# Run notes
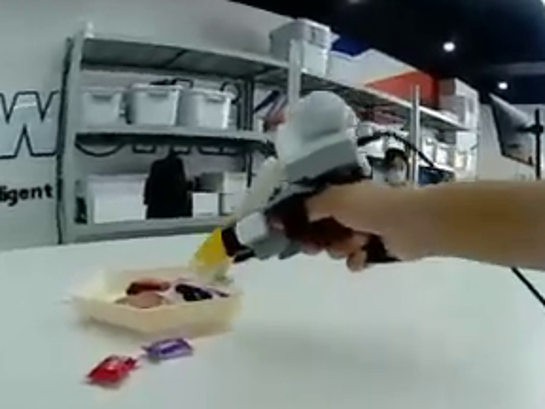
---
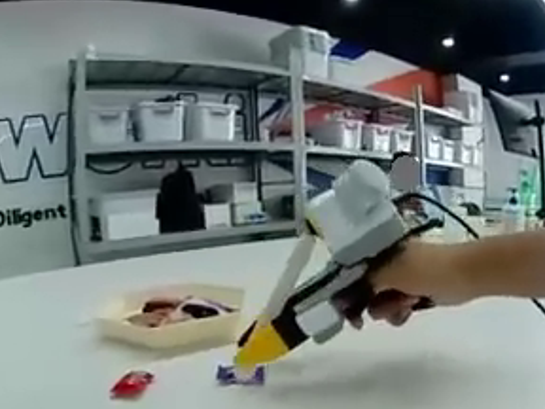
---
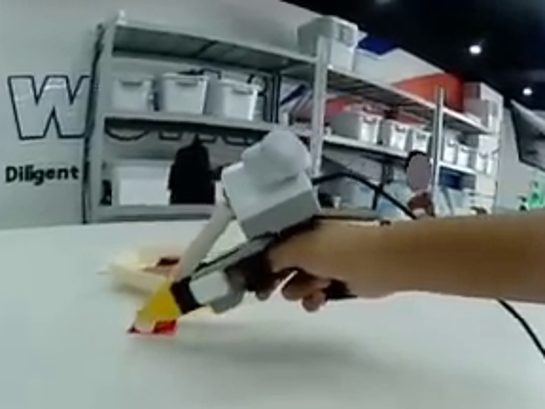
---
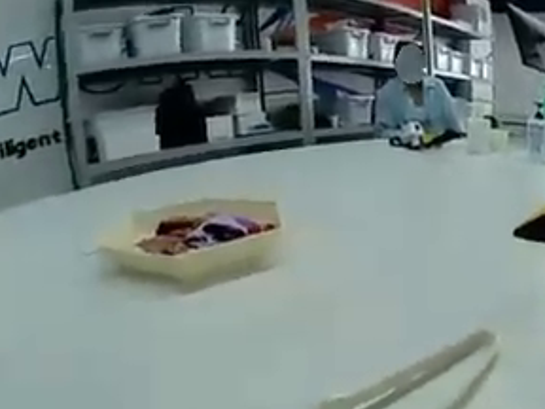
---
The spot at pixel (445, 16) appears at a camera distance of 13.9 feet.
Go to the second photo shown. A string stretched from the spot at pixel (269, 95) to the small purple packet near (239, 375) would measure 10.4 feet.
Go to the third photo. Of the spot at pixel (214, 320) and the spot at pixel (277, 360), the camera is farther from the spot at pixel (214, 320).
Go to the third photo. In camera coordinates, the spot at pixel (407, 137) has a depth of 11.4 feet.
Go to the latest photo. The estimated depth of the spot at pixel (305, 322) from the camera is 0.9 feet.
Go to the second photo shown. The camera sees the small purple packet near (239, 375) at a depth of 1.2 feet.
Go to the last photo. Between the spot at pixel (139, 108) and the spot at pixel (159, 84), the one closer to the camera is the spot at pixel (139, 108).
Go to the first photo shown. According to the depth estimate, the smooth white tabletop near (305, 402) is 0.9 feet from the camera.
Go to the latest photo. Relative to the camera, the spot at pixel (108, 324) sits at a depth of 1.0 feet.
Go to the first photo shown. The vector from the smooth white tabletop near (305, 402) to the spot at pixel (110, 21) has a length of 10.0 feet.
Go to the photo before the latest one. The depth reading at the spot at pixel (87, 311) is 1.3 feet.
